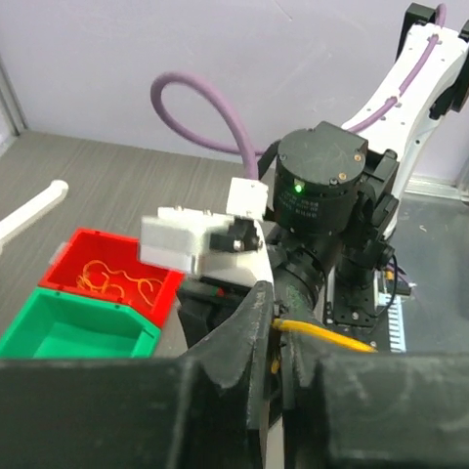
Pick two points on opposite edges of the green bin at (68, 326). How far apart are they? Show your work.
Physical size ≈ 17.9 cm
Edges: (12, 323), (150, 323)
Size in the image = 150 − 12 = 138 px
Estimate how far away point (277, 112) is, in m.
0.866
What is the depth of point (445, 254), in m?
0.815
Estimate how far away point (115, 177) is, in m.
0.874
